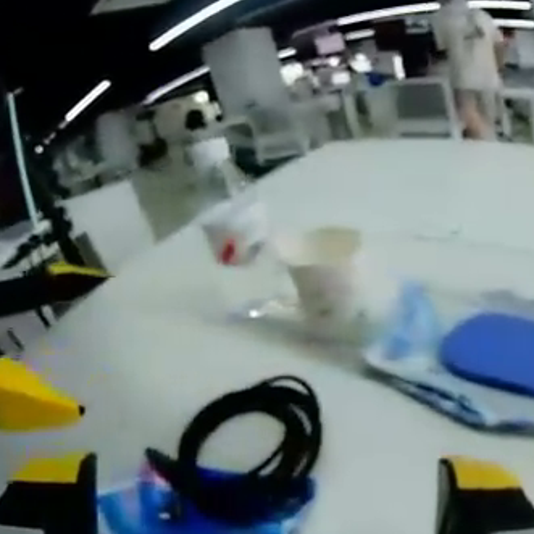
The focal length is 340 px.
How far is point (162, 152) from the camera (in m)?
4.784
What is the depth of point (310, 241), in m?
0.291
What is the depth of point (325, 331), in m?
0.286
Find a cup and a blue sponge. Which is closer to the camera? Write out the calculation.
Cup: at (333, 287), depth ≈ 25.2 cm
Blue sponge: at (508, 352), depth ≈ 20.1 cm
Compare the depths: 20.1 < 25.2
Closer: blue sponge
